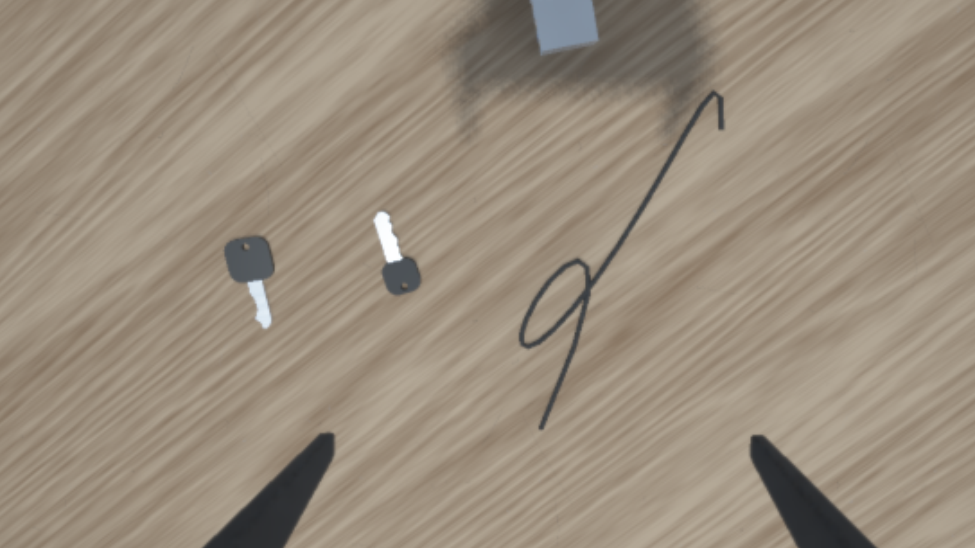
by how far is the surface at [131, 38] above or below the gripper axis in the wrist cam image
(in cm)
11.3 centimetres up
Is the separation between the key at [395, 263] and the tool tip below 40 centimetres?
yes
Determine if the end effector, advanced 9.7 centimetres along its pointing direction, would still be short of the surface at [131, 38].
yes
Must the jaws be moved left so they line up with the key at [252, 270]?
yes
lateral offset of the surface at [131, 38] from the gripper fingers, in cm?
20.8 centimetres to the left
